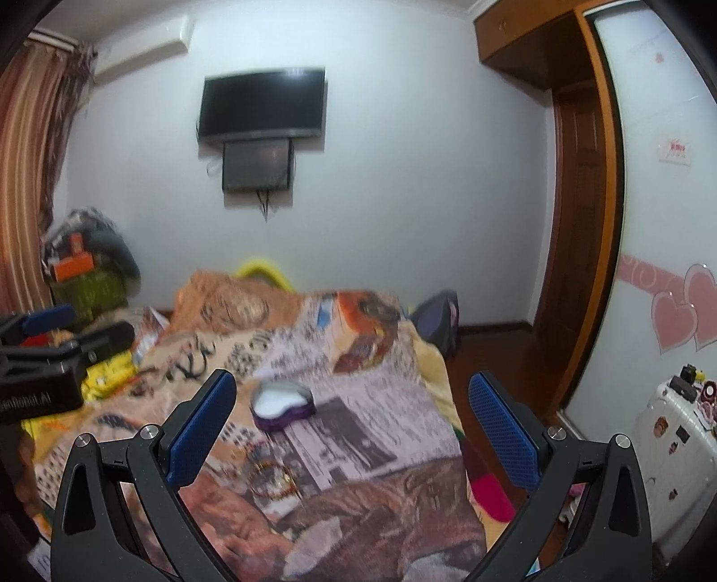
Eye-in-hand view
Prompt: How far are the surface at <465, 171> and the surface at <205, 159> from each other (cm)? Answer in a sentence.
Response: The 3D distance between the surface at <465, 171> and the surface at <205, 159> comes to 161 cm.

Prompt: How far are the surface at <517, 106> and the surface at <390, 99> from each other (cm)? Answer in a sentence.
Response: The 3D distance between the surface at <517, 106> and the surface at <390, 99> comes to 101 cm.

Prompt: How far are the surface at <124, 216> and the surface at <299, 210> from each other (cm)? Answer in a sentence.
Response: The 3D distance between the surface at <124, 216> and the surface at <299, 210> comes to 123 cm.

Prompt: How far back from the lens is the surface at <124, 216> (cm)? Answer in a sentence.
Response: From where the picture was taken, the surface at <124, 216> is about 135 cm away.

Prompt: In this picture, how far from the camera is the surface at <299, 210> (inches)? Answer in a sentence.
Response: From the lens, the surface at <299, 210> is about 60 in away.

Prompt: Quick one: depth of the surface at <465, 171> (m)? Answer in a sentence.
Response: The surface at <465, 171> sits 1.54 m from the camera.

